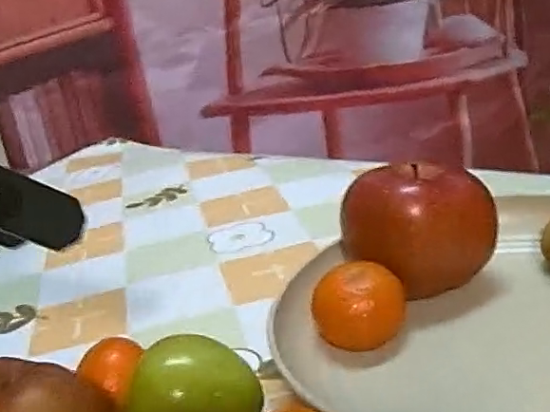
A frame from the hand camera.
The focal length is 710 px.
- Suppose the red apple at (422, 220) leans over sideways onto the green fruit at (190, 387). Which side of the red apple should be propped, left or right, camera's view?
- left
- A box must be placed so both the green fruit at (190, 387) and the red apple are to its left in the image. Which one should it sit just beside, the green fruit at (190, 387) or the red apple?
- the red apple
